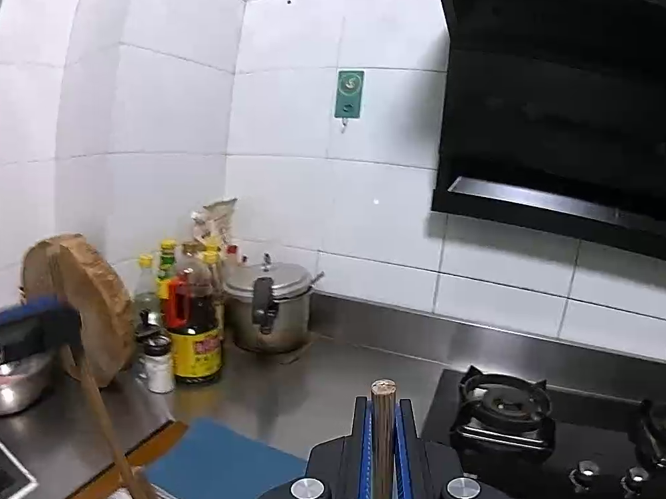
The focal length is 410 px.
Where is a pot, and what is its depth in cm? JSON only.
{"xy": [269, 295], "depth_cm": 84.9}
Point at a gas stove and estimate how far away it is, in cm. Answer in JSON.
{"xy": [538, 442], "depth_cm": 70.3}
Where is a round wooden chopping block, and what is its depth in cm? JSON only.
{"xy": [78, 268], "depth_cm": 60.8}
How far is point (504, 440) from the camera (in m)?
0.714
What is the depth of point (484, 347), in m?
0.997
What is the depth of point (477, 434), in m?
0.732
